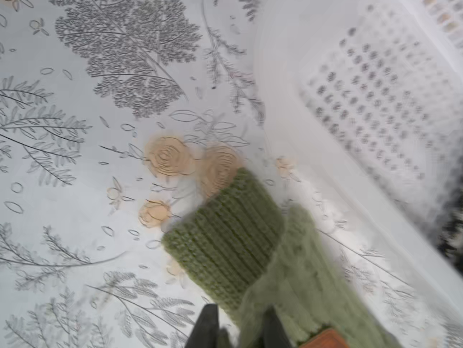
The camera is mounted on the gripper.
Operator: Give the straight-line distance between the green knit scarf seen at <233, 269> and the tool tip.
Robot: 8.2cm
